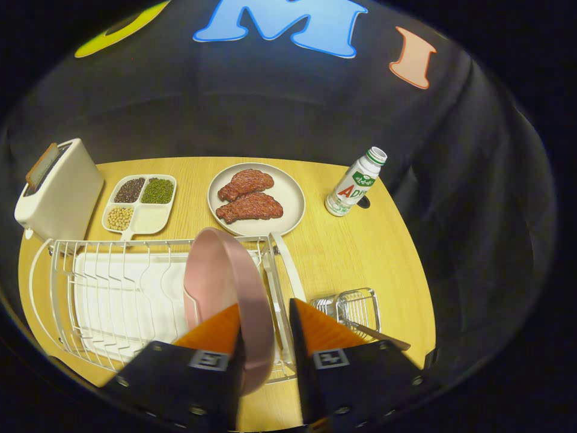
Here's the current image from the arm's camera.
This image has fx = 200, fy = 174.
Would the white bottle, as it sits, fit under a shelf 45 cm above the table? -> Yes.
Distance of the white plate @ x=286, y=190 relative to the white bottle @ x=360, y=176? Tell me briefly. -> Roughly 17.0 cm in a straight line.
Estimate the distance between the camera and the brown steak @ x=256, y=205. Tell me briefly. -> I'd say 38.0 cm.
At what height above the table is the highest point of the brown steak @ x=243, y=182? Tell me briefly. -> It reaches 2.3 cm.
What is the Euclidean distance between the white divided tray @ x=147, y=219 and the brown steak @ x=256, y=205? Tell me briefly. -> Looks like 21.5 cm.
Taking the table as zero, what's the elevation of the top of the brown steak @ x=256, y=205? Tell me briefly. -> It reaches 2.2 cm.
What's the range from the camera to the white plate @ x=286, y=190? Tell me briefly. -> The depth is 43.1 cm.
